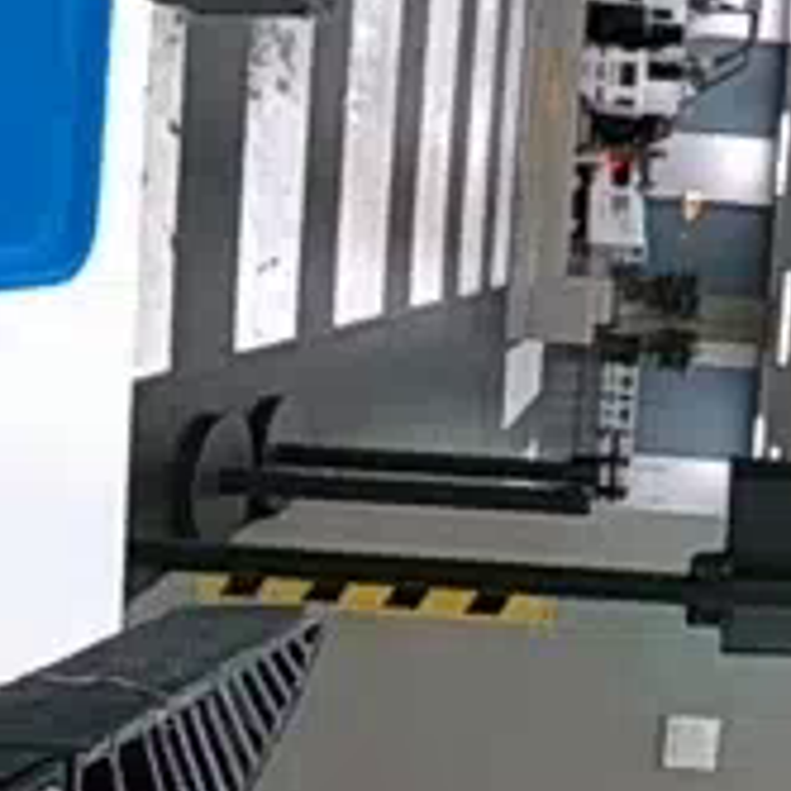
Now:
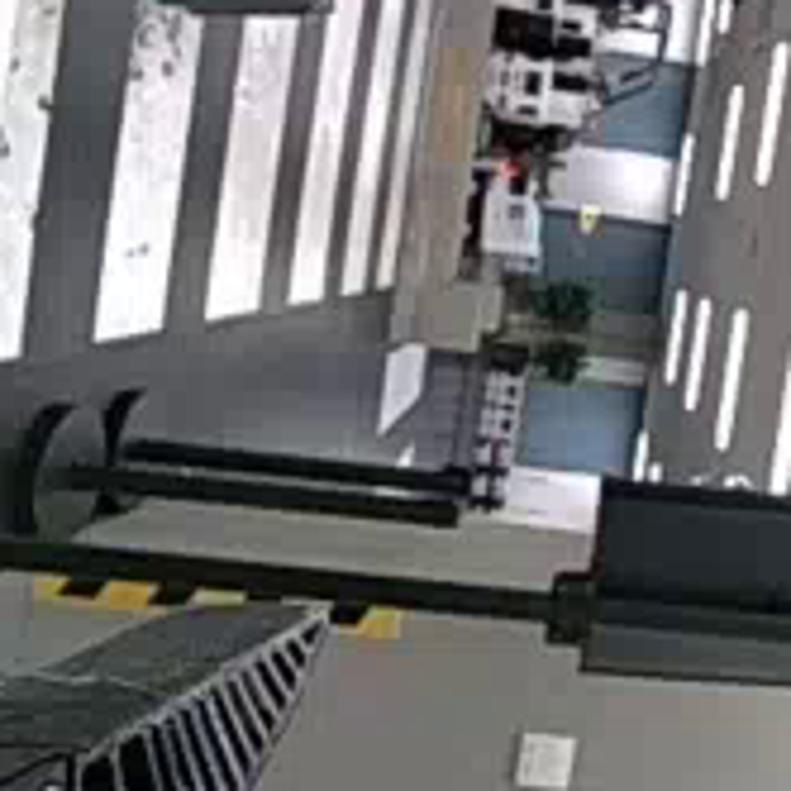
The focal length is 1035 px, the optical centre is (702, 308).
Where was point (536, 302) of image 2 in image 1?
[645, 292]
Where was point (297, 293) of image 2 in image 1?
[418, 295]
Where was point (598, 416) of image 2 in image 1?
[713, 402]
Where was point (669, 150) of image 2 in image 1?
[767, 130]
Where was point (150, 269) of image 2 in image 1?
[280, 280]
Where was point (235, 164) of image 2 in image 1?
[352, 174]
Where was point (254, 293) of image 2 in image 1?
[378, 297]
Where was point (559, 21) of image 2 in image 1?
[651, 10]
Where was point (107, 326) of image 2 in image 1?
[246, 337]
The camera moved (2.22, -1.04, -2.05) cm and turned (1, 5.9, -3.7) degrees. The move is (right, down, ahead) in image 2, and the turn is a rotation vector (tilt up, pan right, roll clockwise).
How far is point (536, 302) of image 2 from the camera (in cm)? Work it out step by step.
In image 1: (645, 292)
Lens distortion: small
Without the rotation = (645, 292) rotated by (-1, -5.9, 3.7) degrees = (538, 303)
Parallax in x = 538 - 536 = 2 px, too small to triangulate
Estimated depth: about 919.0 cm
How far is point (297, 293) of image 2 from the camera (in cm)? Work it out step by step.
In image 1: (418, 295)
Lens distortion: small
Without the rotation = (418, 295) rotated by (-1, -5.9, 3.7) degrees = (301, 290)
Parallax in x = 301 - 297 = 4 px, too small to triangulate
Estimated depth: about 380.7 cm
